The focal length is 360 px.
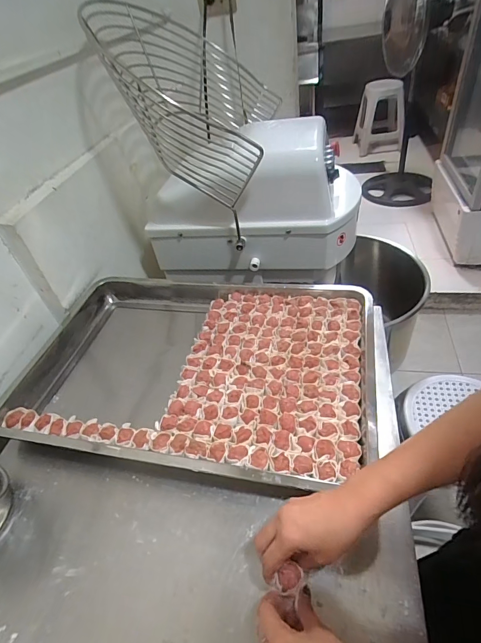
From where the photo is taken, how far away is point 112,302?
82.2cm

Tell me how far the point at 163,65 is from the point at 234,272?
1.832 ft

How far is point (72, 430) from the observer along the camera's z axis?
56.2 centimetres

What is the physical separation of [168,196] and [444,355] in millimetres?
1313

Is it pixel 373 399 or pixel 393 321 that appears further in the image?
pixel 393 321

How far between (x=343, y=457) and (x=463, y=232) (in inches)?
59.84

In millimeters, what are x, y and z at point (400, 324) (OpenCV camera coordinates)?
(414, 7, 938)

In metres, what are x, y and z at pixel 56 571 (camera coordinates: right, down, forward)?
(-0.225, 0.306, 0.452)

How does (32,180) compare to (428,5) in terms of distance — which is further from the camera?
(428,5)

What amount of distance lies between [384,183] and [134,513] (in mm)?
2561

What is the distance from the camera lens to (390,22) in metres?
1.260

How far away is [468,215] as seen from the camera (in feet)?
5.100

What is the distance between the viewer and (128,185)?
0.997 metres

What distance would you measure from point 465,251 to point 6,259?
5.787 feet

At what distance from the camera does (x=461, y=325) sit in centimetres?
163.4

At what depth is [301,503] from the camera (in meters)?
0.378

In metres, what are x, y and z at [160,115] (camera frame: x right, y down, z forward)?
(-0.150, -0.389, 0.688)

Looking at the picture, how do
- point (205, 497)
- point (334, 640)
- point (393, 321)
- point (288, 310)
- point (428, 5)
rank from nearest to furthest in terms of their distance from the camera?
point (334, 640), point (205, 497), point (288, 310), point (393, 321), point (428, 5)

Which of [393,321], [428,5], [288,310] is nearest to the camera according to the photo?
[288,310]

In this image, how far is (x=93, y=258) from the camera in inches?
33.28

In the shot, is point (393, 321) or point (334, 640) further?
point (393, 321)

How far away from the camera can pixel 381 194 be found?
7.856 feet

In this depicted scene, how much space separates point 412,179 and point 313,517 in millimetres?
2543
